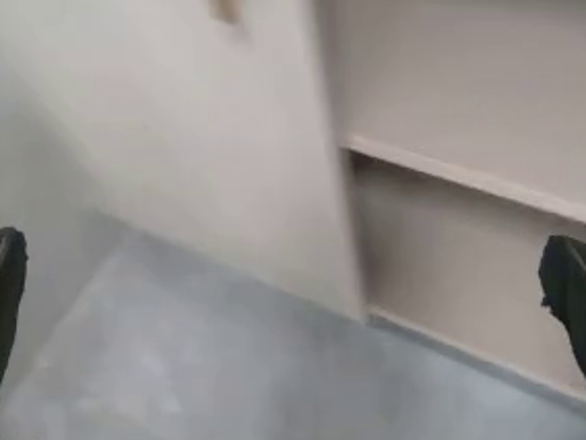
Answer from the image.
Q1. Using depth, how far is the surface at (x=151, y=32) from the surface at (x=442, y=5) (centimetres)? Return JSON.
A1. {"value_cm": 26.2}

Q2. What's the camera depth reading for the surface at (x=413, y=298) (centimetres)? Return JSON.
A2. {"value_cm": 80.8}

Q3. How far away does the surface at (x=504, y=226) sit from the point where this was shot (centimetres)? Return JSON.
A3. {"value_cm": 83.5}

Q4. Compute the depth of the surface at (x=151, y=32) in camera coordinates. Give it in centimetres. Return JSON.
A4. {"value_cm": 54.0}

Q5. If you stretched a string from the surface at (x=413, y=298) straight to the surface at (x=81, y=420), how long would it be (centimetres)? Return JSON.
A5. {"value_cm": 50.5}

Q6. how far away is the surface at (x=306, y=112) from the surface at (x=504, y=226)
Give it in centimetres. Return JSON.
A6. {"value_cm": 40.8}

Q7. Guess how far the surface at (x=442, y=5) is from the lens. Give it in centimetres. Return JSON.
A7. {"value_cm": 62.6}

